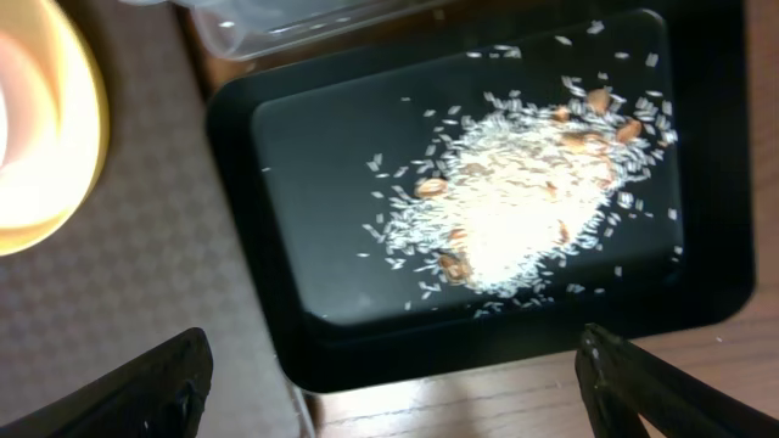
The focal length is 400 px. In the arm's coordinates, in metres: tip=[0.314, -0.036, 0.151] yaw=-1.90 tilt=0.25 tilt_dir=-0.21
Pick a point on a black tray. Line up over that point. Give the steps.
Black tray: at (304, 117)
Spot straight below the gripper: (395, 226)
Offset right in the picture ~ -0.056 m
Offset up in the picture ~ 0.068 m
Picture right, in the arm's axes = (cos(yaw), sin(yaw)) = (cos(-1.90), sin(-1.90)) = (-0.323, -0.946)
Picture up, in the arm's axes = (-sin(yaw), cos(yaw)) = (0.946, -0.323)
Move = offset right * picture right + offset up * picture up = -0.056 * (-0.323, -0.946) + 0.068 * (0.946, -0.323) = (0.082, 0.031) m
Goal = tip + move = (0.314, -0.036) + (0.082, 0.031) = (0.396, -0.005) m
Length of the move = sqrt(0.082**2 + 0.031**2) = 0.088 m
Already lined up (within 0.02 m)? 0.088 >= 0.02, so no
